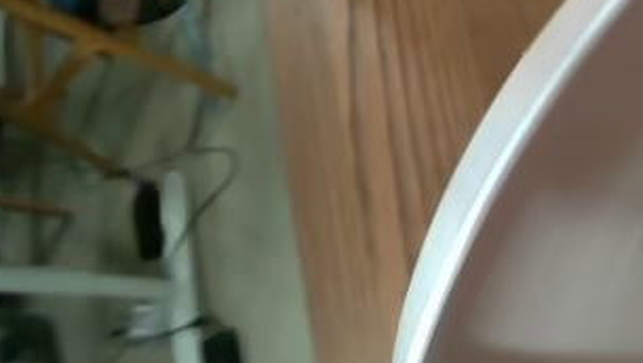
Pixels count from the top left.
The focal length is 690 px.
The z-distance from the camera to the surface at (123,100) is 217.2 cm.
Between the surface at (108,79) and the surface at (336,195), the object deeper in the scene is the surface at (108,79).
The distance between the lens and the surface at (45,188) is 233.0 cm.
